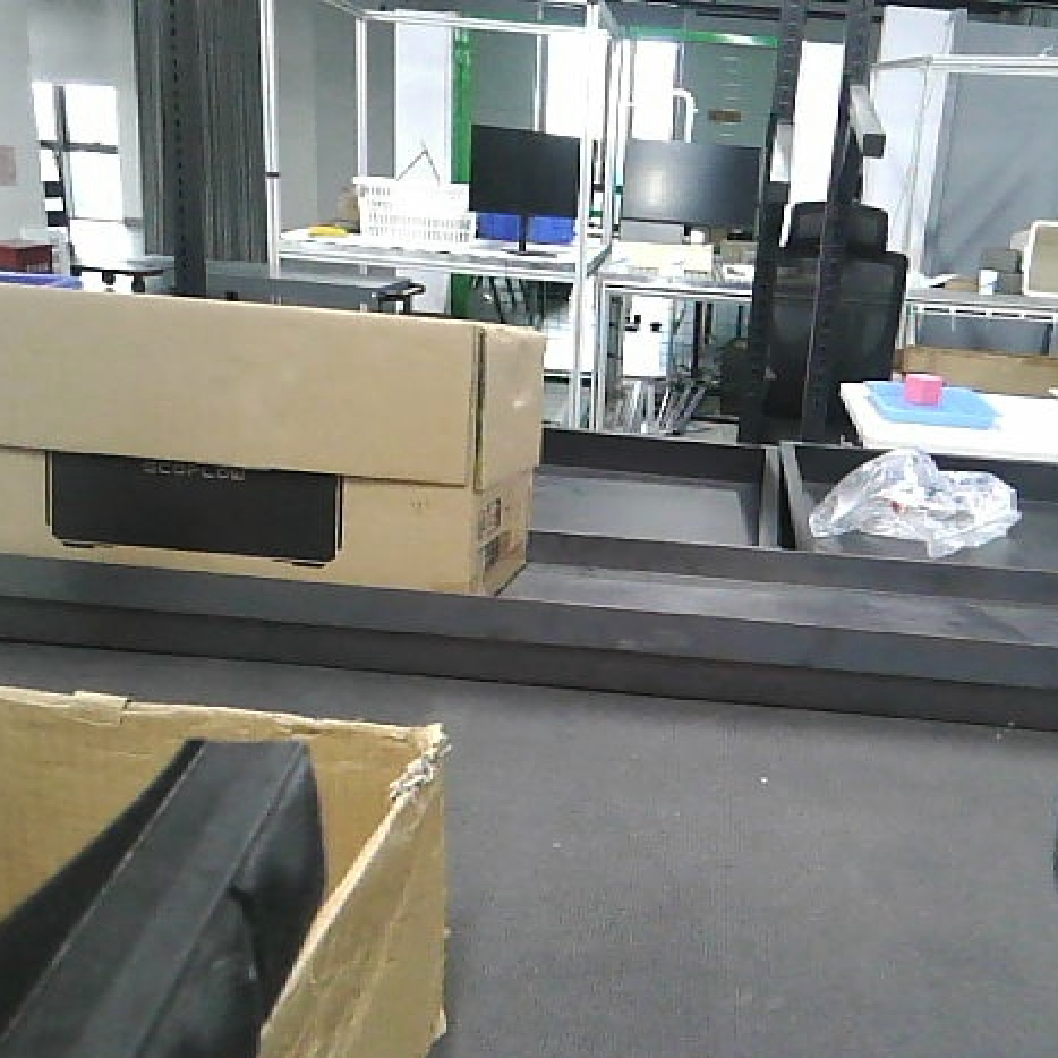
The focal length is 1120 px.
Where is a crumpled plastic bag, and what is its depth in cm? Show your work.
Location: (918, 501)
Endpoints: (833, 487), (1018, 520)
Size in pixels = sqrt((1018 - 833)^2 + (520 - 487)^2) = 188 px
Actual size ≈ 28.1 cm
Distance = focal length * actual size / size in pixels = 1120 * 28.1 / 188 = 167.4 cm
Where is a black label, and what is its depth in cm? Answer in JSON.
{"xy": [195, 510], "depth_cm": 94.7}
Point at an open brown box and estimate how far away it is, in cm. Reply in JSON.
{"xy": [374, 909], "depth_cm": 39.7}
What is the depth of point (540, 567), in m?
1.16
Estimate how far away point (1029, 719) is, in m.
0.93
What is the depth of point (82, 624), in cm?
96.2
